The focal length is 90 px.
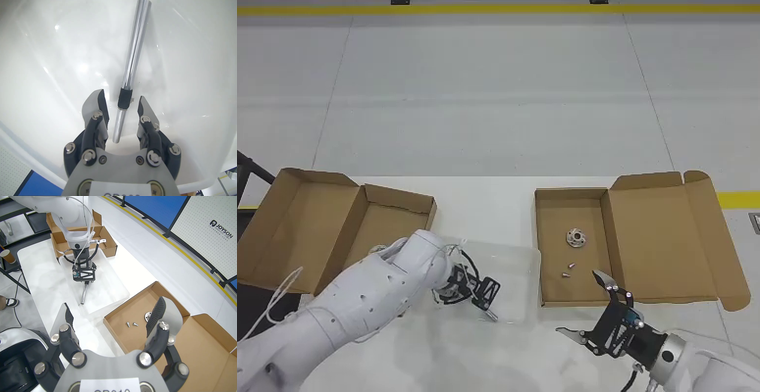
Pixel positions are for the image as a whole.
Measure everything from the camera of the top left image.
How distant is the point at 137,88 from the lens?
14.6cm

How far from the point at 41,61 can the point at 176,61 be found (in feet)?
0.67

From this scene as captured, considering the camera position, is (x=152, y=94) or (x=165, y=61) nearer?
(x=165, y=61)

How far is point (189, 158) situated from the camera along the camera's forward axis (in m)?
0.24

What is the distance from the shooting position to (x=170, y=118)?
17.1 centimetres

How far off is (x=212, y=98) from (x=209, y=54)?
8.0 cm

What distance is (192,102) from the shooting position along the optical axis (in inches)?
5.98

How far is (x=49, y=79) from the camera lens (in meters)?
0.15

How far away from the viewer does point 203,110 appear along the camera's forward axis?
0.16m

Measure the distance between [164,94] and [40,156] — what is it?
16.72 inches

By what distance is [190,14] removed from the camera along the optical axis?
0.10 metres

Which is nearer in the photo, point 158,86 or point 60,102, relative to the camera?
point 158,86

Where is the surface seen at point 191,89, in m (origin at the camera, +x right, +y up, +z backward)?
(0.124, 0.015, -0.141)

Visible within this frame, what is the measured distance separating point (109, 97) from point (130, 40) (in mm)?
91

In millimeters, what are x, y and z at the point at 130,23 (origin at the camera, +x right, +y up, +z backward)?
(17, 93, -106)

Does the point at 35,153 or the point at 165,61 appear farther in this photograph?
the point at 35,153

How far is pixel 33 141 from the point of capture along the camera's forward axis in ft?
0.79
